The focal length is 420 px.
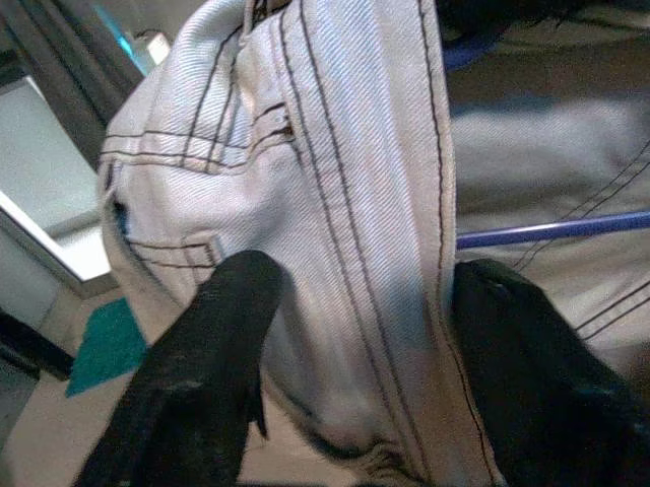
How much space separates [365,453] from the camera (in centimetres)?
11.7

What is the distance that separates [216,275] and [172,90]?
57 mm

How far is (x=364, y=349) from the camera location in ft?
0.334

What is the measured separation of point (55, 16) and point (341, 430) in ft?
3.299

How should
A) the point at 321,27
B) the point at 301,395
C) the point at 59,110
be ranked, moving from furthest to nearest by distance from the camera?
the point at 59,110
the point at 301,395
the point at 321,27

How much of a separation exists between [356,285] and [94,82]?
97.7cm

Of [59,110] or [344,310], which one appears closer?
[344,310]

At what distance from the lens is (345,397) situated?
10.8 centimetres

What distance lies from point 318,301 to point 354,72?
54 mm

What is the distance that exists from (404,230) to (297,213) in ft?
0.083

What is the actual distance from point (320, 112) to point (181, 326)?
0.051 metres

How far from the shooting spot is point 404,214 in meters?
0.090

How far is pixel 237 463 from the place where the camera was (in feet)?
0.234

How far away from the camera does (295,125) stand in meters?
0.088

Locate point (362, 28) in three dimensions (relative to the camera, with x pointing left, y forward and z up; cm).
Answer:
(-0.7, 8.3, 4.4)

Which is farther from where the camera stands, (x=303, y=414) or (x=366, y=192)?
(x=303, y=414)

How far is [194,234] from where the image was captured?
0.347 feet

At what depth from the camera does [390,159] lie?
0.287 feet

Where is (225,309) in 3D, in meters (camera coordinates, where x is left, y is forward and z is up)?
(0.019, 0.073, -0.012)

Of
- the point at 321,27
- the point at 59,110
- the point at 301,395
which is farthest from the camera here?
the point at 59,110

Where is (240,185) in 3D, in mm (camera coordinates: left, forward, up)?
(22, 101, 15)

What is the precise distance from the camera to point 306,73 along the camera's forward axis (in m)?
0.085
